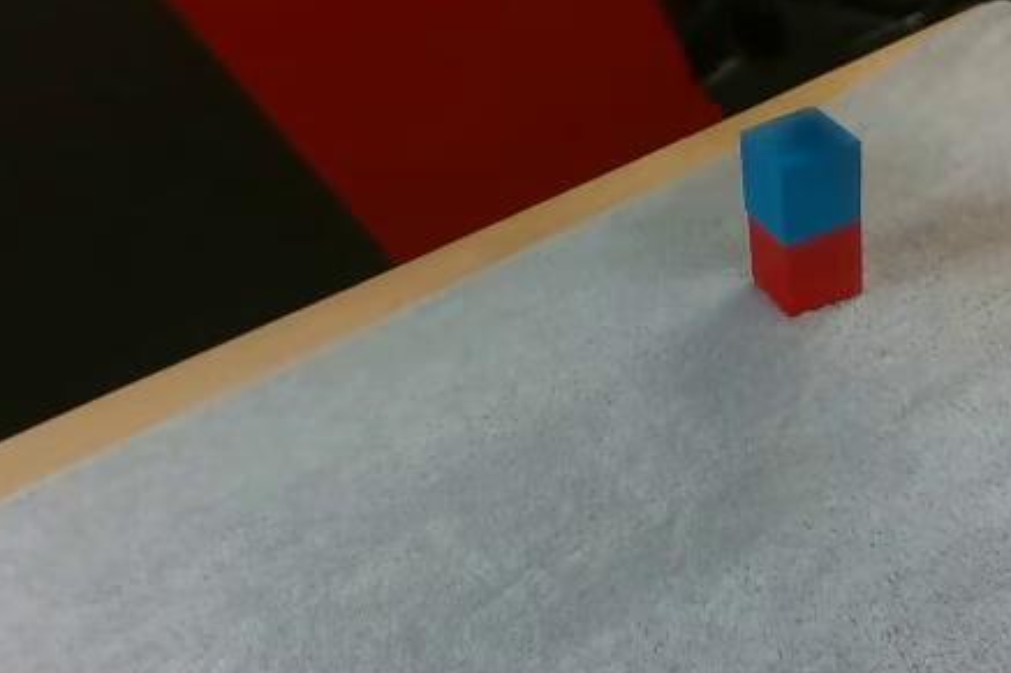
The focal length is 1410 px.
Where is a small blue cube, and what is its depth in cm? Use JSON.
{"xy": [801, 172], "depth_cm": 58.5}
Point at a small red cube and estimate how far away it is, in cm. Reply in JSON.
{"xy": [806, 267], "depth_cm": 61.5}
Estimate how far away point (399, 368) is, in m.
0.637
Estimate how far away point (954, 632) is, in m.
0.481
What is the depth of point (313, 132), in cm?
94.5
